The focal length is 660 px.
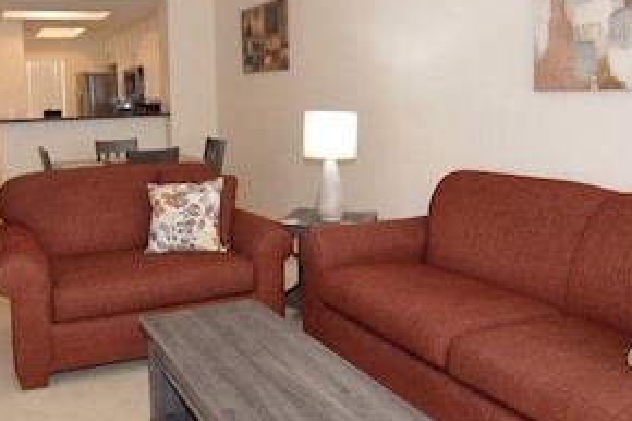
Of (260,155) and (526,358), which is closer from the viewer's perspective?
(526,358)

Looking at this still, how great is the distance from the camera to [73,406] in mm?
2662

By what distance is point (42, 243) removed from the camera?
3.23 meters

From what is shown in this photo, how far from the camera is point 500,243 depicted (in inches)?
113

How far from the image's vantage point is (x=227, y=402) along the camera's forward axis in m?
1.79

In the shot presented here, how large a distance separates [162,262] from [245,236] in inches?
17.8

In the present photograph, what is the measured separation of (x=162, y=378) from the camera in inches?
94.2

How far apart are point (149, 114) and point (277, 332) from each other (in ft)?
15.9

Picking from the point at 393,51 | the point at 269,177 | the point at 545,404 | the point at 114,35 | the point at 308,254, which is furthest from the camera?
the point at 114,35

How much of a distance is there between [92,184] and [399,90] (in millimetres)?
1801

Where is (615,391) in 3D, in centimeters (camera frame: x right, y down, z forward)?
(75, 46, 192)

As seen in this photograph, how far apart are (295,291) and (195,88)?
308 centimetres

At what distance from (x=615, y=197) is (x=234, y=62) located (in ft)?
12.9

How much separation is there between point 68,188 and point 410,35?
2036 millimetres

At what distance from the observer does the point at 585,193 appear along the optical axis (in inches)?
107

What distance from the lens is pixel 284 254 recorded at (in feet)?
10.8

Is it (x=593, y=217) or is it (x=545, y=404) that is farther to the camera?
(x=593, y=217)

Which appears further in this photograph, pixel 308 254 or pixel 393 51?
pixel 393 51

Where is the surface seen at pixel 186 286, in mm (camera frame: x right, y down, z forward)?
(-609, 349, 3043)

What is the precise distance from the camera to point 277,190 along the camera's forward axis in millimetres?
5347

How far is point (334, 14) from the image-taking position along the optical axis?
14.2 feet

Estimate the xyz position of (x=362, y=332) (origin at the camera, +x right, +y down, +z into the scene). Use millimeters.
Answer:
(171, 488, 2824)

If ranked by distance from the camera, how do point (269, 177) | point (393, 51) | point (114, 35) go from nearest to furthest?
point (393, 51) < point (269, 177) < point (114, 35)
